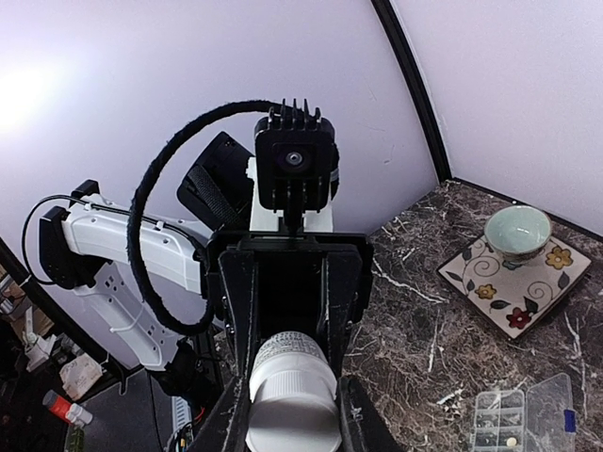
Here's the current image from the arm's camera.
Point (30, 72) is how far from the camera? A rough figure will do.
17 inches.

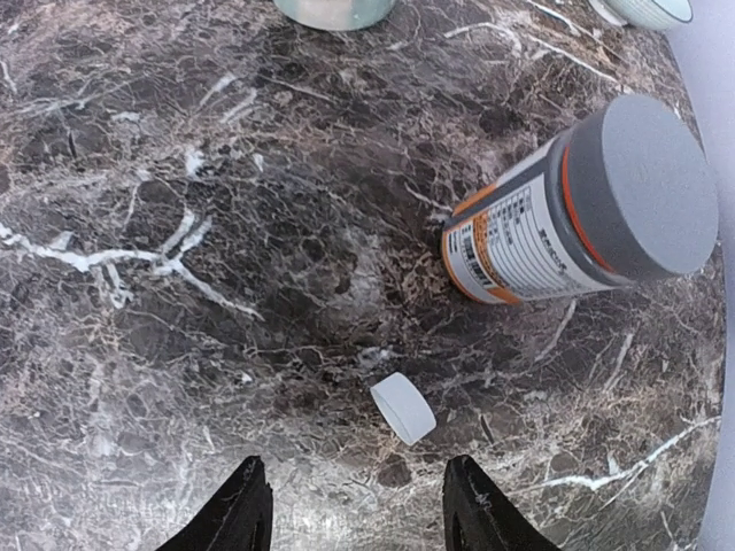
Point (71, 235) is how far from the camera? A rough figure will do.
6 inches.

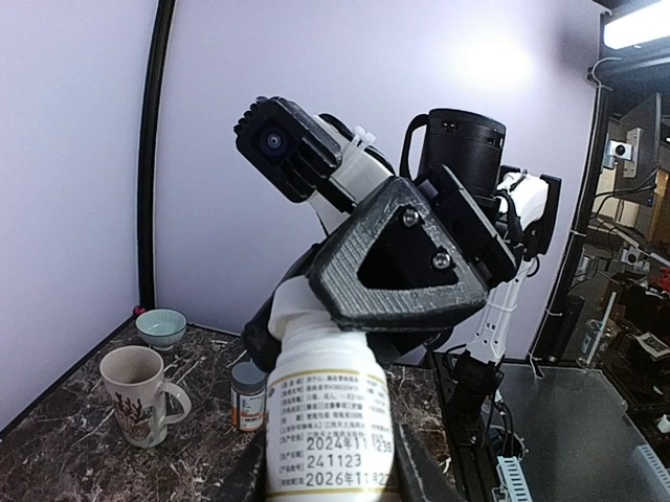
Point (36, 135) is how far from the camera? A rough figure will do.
17 inches.

